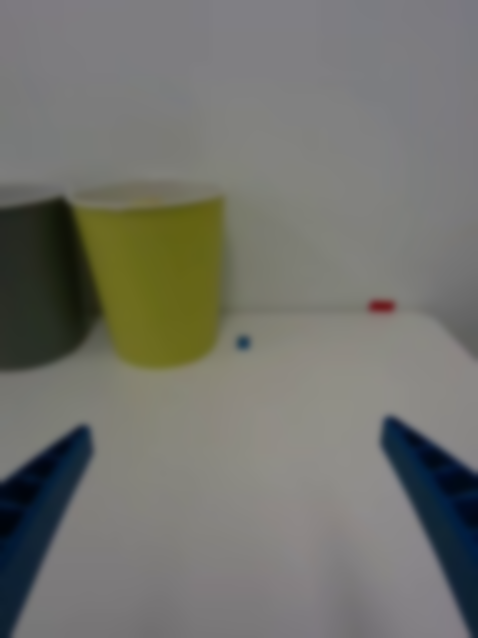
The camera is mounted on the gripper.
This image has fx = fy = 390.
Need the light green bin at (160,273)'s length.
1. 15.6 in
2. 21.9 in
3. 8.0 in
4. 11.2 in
4
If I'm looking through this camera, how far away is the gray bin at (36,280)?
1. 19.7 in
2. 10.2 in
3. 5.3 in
1
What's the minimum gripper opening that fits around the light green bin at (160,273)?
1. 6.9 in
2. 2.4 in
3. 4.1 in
1
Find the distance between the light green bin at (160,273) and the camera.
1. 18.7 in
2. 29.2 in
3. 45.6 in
1
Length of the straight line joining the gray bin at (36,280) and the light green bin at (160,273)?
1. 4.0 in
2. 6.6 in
2
